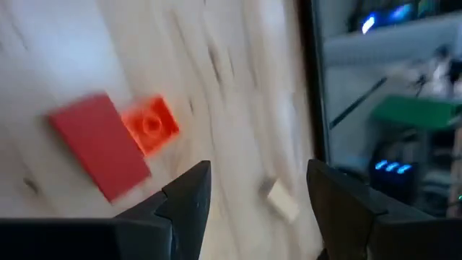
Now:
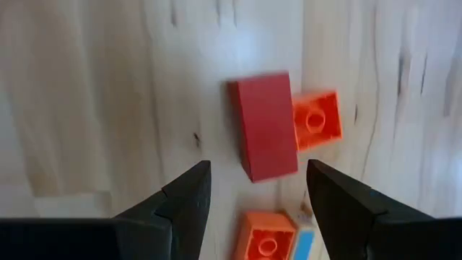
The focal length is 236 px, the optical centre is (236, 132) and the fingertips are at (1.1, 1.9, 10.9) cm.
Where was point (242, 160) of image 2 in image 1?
[95, 184]
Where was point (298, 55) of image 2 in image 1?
[117, 68]
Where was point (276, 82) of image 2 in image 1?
[98, 104]
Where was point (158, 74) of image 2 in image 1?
out of view
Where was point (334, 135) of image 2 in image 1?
[174, 131]
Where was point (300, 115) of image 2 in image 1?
[137, 124]
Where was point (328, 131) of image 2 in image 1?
[168, 129]
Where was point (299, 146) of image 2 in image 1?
[145, 152]
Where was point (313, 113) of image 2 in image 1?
[148, 119]
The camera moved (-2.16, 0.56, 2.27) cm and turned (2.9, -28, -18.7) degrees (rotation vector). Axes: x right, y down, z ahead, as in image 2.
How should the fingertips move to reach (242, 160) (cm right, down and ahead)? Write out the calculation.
In image 1: (95, 184)
Lens distortion: small
Corrected for the turn = (95, 184) rotated by (-2.9, 28, 18.7) degrees = (213, 164)
Disparity in x = 213 - 242 = -29 px
Pixels from centre = 213 - 236 = -23 px
Depth = (focal length × move right - pixels from centre × move ahead) / disparity = (236 × (-2.16) - (-23) × 2.27) / (-29) = (-509.76 - (-52.21)) / (-29) = -457.55 / (-29) = 15.8 cm
Right of the camera = (x - centre x) × depth / focal length = (242 - 236) × 15.8 / 236 = 0.4 cm
Down from the camera = (y - centre y) × depth / focal length = (160 - 132) × 15.8 / 236 = 1.9 cm
Offset = (right, down, depth) - fingertips = (0.4, 1.9, 15.8) - (1.1, 1.9, 10.9) = (-0.7, 0.0, 4.9) cm
Between the fingers? no
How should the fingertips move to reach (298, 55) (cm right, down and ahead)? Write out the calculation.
In image 1: (117, 68)
Lens distortion: small
Corrected for the turn = (117, 68) rotated by (-2.9, 28, 18.7) degrees = (261, 72)
Disparity in x = 261 - 298 = -37 px
Pixels from centre = 261 - 236 = 25 px
Depth = (focal length × move right - pixels from centre × move ahead) / disparity = (236 × (-2.16) - 25 × 2.27) / (-37) = (-509.76 - 56.75) / (-37) = -566.51 / (-37) = 15.3 cm
Right of the camera = (x - centre x) × depth / focal length = (298 - 236) × 15.3 / 236 = 4.0 cm
Down from the camera = (y - centre y) × depth / focal length = (55 - 132) × 15.3 / 236 = -5.0 cm
Offset = (right, down, depth) - fingertips = (4.0, -5.0, 15.3) - (1.1, 1.9, 10.9) = (2.9, -6.9, 4.4) cm
Between the fingers? no
